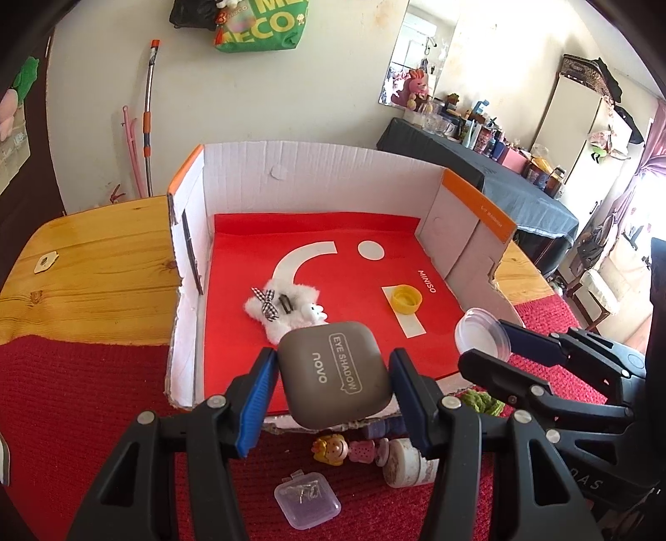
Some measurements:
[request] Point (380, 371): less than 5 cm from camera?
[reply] No.
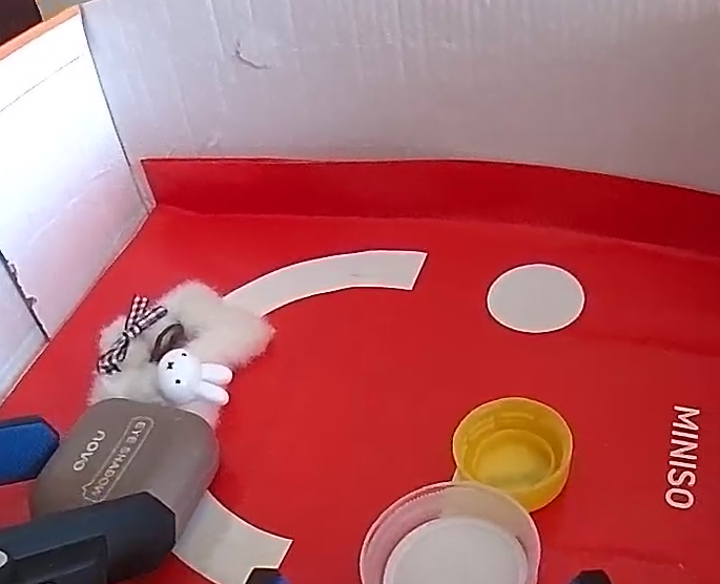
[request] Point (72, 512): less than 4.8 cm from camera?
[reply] No.
